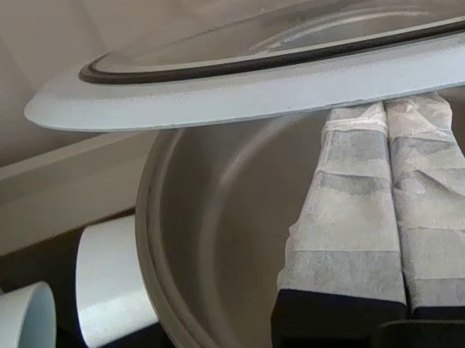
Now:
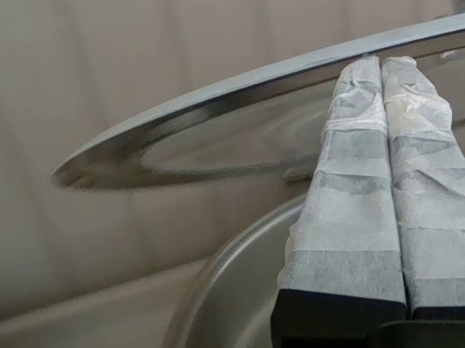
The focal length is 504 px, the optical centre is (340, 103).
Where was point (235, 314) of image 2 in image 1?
[215, 149]
